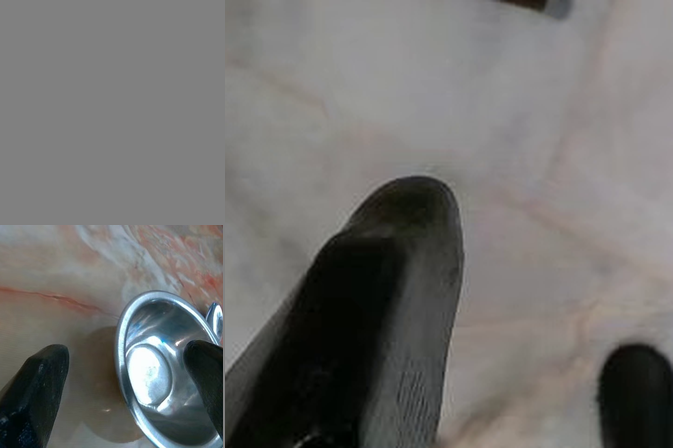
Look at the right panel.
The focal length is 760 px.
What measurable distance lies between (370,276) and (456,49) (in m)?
0.648

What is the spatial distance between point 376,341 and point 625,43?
2.080ft

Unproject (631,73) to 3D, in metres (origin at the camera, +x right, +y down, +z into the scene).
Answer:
(0.163, -0.135, 0.650)

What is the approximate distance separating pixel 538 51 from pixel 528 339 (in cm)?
25.9

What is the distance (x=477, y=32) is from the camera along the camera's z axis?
0.693 metres

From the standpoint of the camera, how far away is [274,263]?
73.9 centimetres

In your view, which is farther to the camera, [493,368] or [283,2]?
[283,2]

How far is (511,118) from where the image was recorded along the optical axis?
2.224ft

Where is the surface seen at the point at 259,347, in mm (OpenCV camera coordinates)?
(-17, 11, 72)

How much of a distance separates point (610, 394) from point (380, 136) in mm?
312

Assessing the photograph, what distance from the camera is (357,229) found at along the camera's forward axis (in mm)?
83

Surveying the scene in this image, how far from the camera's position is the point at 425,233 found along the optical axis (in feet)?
0.268

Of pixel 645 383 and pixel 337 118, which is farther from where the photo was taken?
pixel 337 118

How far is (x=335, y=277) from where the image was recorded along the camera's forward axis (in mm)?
74

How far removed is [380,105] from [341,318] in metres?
0.661

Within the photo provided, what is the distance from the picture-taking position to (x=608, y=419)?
63.3 centimetres

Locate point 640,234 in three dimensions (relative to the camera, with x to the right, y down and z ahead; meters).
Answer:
(0.167, 0.010, 0.640)

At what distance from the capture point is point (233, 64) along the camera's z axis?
77.0 cm

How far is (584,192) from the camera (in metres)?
0.656

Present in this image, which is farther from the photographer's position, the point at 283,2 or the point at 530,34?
the point at 283,2

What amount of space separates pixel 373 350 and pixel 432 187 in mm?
36
